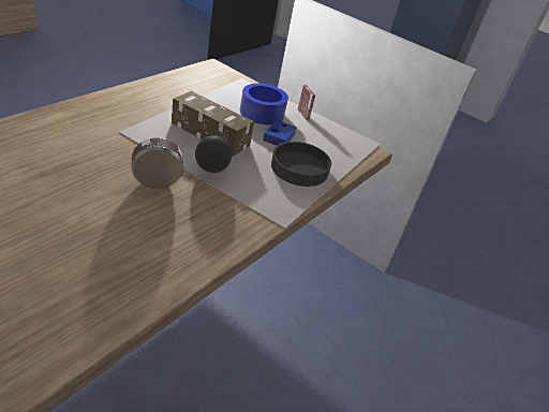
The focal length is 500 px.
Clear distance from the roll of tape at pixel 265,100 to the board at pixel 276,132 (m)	0.01 m
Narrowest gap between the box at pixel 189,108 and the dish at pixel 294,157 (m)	0.06 m
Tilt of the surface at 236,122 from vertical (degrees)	89 deg
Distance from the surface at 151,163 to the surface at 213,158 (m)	0.11 m
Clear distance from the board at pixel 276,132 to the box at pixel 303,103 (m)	0.07 m
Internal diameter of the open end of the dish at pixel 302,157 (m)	0.11 m
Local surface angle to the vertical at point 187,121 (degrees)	0 deg
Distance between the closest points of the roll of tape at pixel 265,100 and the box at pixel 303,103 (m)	0.04 m
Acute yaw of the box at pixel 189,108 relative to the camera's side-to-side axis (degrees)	33 deg
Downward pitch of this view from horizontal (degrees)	38 deg
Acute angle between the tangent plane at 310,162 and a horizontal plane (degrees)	0 deg
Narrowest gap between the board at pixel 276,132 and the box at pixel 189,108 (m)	0.04 m
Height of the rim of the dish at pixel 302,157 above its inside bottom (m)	0.02 m
